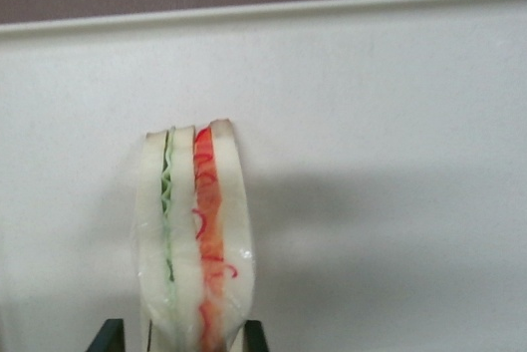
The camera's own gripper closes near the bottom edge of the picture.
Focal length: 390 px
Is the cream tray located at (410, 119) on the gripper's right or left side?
right
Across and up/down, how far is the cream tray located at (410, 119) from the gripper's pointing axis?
right 120 millimeters, then up 95 millimeters
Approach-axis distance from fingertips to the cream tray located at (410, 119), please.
61 millimeters
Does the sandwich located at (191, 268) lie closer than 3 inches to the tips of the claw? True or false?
true
